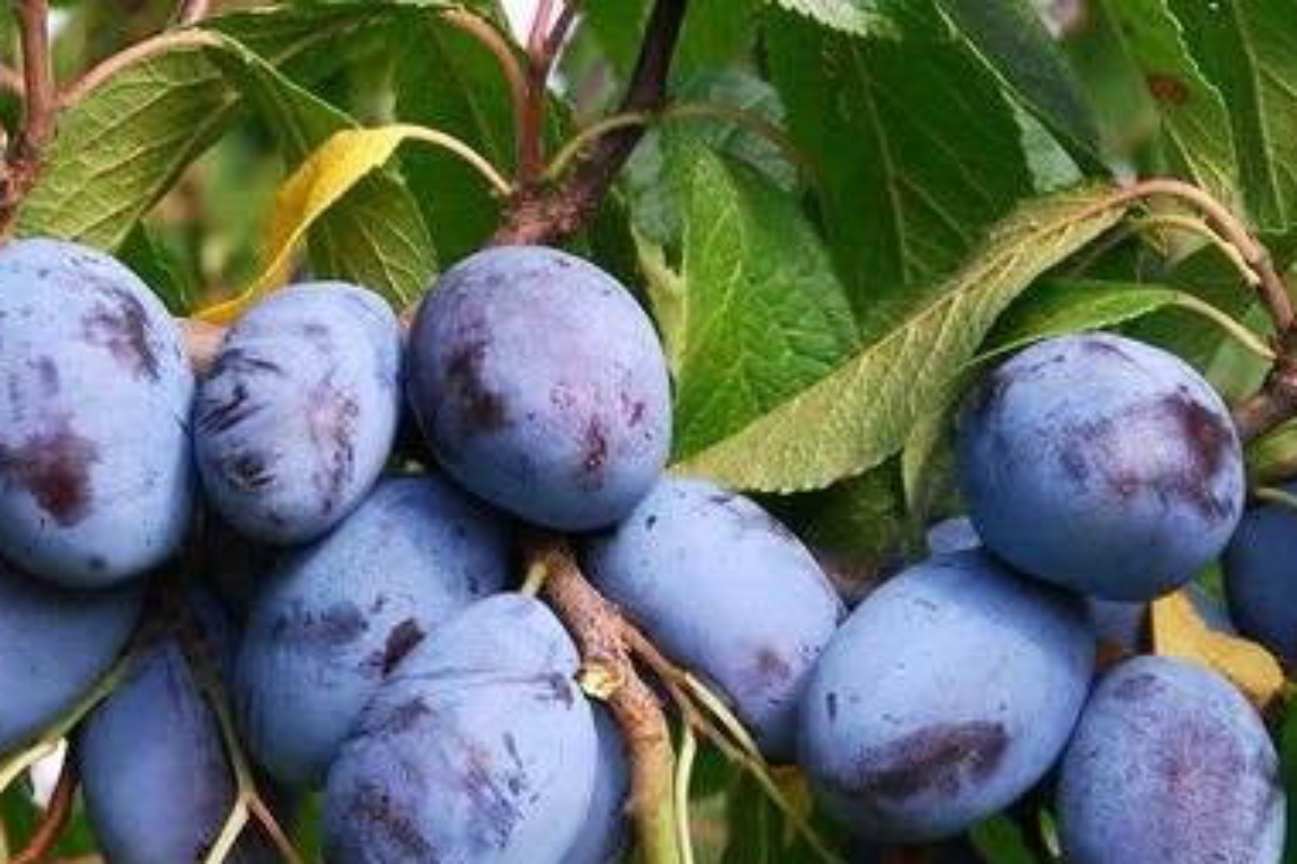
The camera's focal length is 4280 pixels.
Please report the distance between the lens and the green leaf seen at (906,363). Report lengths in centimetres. Along the camera's viewing axis, the green leaf seen at (906,363) is 53.0 cm out.
